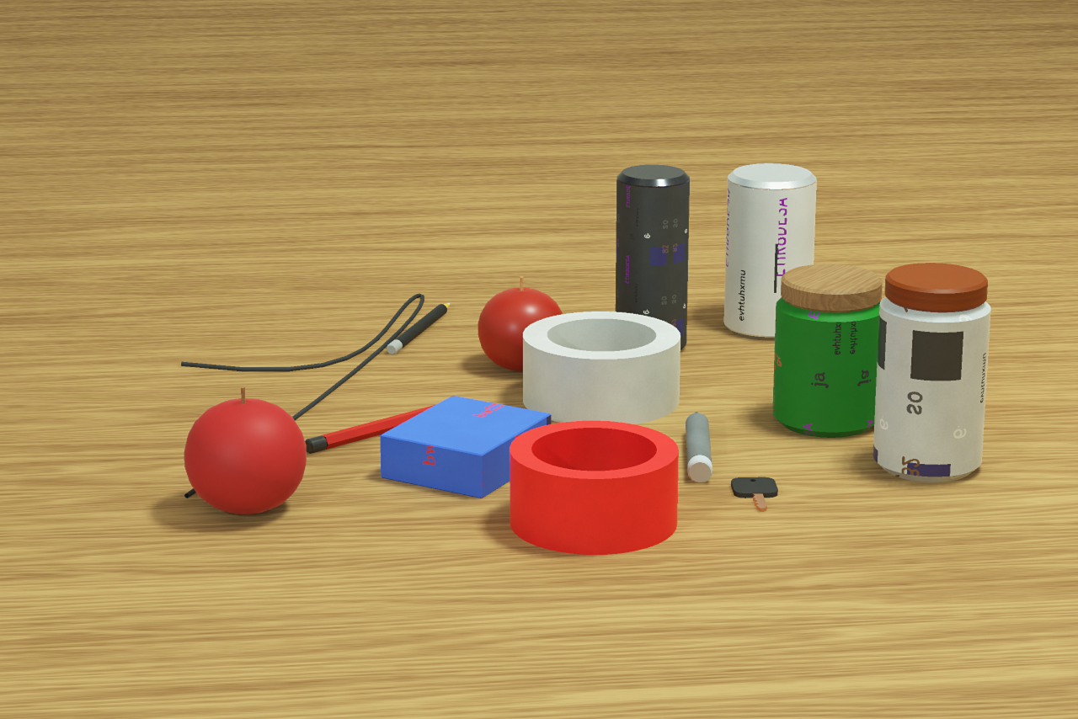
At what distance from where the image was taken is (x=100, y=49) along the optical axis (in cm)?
294.2

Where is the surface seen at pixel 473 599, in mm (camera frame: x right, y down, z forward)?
(-37, 136, 1421)

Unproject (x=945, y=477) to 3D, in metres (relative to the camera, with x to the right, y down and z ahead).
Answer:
(0.258, 0.075, 1.592)

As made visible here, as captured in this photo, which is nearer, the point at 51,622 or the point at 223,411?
the point at 51,622

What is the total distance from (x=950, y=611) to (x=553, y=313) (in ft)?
1.56

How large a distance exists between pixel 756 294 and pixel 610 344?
148 millimetres

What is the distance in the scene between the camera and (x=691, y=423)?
1659 mm

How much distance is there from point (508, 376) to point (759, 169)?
255 mm

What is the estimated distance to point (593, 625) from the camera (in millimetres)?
1388

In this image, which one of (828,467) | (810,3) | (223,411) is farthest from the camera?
(810,3)

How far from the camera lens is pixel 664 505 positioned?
1.50 m

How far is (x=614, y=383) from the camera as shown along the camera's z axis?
5.537ft

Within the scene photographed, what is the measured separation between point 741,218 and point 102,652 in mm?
685

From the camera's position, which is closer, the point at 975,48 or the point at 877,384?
the point at 877,384

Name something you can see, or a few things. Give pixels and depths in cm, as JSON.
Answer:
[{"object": "jar", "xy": [826, 350], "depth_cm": 165.1}, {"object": "can", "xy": [653, 243], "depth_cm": 180.9}]

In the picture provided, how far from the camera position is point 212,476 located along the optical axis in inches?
59.52

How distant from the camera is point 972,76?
9.175ft

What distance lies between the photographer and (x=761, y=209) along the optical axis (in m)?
1.84
